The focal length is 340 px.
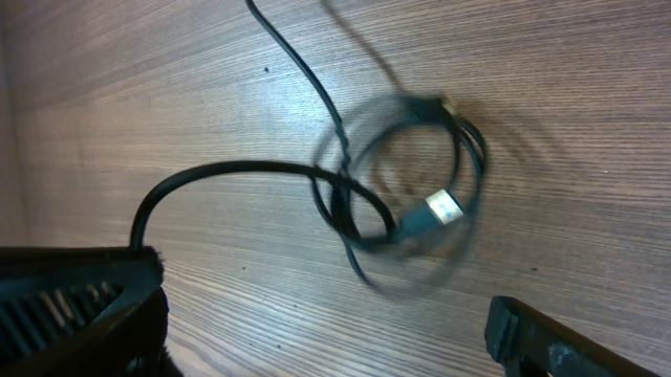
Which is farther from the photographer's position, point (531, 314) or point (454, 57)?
point (454, 57)

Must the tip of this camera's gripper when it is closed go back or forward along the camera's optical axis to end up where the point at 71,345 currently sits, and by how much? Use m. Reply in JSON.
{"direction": "back", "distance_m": 0.031}

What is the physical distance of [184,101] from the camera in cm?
41.4

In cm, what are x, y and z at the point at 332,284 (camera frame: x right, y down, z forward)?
(0.1, 9.5, 33.3)

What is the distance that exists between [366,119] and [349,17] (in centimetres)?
9.0

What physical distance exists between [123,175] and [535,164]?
1.711 feet

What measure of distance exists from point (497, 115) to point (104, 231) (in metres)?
0.59

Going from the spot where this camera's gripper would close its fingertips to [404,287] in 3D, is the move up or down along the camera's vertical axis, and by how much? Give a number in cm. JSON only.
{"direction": "down", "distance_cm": 5.2}

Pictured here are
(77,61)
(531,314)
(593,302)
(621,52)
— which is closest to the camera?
(531,314)

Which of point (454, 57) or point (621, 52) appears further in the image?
point (454, 57)

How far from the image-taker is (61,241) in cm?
62.9

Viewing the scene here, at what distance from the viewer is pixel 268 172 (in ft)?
1.17

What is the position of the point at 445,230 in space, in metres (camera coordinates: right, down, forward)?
(0.091, 0.035, 0.273)

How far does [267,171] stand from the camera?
14.10 inches

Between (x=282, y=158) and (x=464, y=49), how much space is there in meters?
0.19

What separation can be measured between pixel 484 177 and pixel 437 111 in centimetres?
6.2

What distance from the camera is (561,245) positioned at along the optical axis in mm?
234

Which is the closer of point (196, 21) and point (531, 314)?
point (531, 314)

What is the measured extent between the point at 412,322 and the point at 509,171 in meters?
0.15

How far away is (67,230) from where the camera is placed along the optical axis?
2.007ft

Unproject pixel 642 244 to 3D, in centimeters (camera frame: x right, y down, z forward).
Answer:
(19.6, 3.6, 21.2)

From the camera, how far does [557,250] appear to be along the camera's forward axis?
0.774ft

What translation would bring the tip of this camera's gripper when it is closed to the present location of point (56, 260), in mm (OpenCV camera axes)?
(-112, -5, 42)

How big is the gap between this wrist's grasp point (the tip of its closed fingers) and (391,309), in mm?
229

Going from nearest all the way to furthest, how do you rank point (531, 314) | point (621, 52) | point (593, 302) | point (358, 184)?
1. point (531, 314)
2. point (621, 52)
3. point (593, 302)
4. point (358, 184)

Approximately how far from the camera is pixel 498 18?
0.24 metres

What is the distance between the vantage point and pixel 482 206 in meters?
0.26
